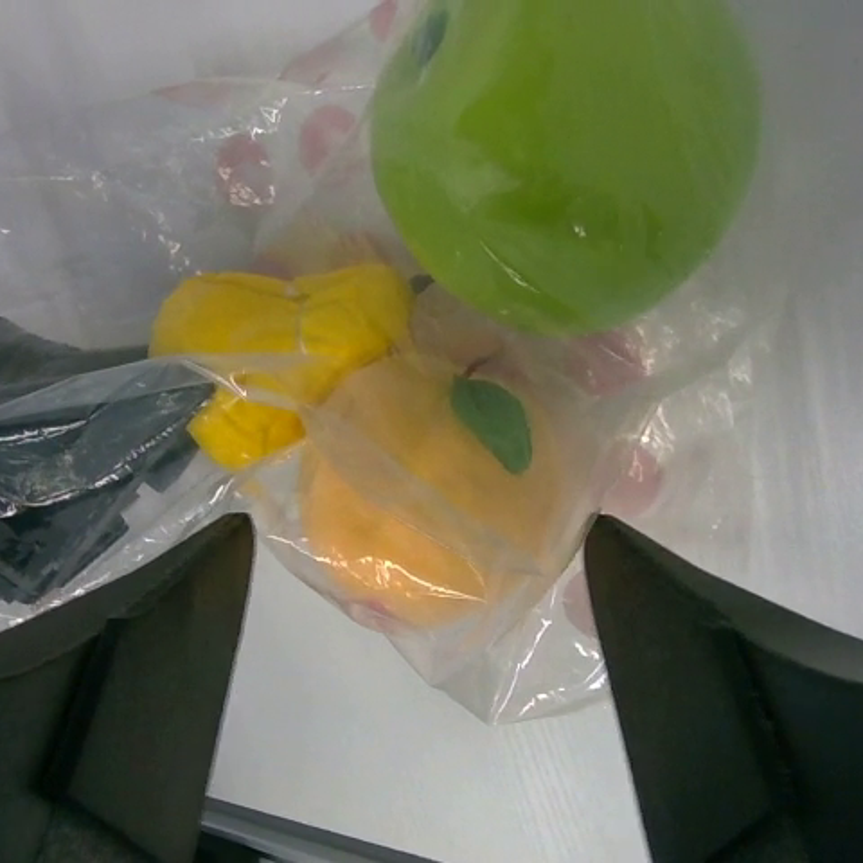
Operator: How big is the gap between the gripper tips and the green apple?
A) 0.169 meters B) 0.081 meters C) 0.117 meters
Robot: B)
